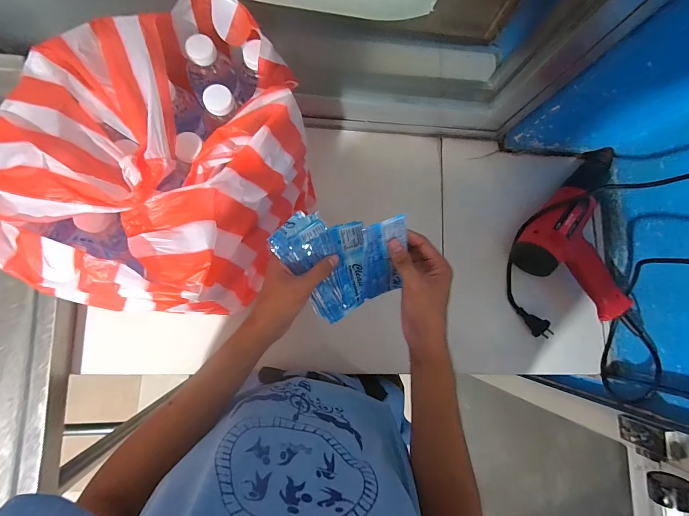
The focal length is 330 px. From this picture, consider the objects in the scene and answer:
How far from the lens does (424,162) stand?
1.995 feet

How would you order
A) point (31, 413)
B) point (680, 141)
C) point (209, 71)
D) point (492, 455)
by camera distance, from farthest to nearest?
point (492, 455), point (680, 141), point (31, 413), point (209, 71)

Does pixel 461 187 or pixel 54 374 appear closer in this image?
pixel 54 374

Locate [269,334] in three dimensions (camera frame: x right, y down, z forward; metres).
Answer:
(-0.082, 0.083, 0.360)

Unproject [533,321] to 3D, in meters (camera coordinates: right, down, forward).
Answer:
(0.323, 0.109, 0.569)

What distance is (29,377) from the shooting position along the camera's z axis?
1.501 feet

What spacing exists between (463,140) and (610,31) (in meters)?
0.26

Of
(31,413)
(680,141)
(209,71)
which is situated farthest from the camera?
(680,141)

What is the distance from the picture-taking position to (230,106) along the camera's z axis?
14.53 inches

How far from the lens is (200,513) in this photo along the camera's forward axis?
0.21 meters

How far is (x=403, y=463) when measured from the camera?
0.38 m

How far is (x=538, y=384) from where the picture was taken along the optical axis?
0.69 m

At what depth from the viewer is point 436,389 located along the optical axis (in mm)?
362

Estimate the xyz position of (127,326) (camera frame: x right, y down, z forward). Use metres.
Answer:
(-0.349, 0.110, 0.534)

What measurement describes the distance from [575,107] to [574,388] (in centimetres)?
49.1

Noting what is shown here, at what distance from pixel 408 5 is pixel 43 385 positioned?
0.67 m

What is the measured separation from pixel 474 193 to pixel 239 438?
1.755 feet

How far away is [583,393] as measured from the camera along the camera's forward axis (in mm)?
601

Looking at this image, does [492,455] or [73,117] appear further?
[492,455]

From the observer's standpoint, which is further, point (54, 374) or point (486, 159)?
point (486, 159)

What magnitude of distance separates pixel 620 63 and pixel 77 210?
2.062 ft

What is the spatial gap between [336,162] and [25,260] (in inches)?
17.35

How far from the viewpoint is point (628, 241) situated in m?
0.58
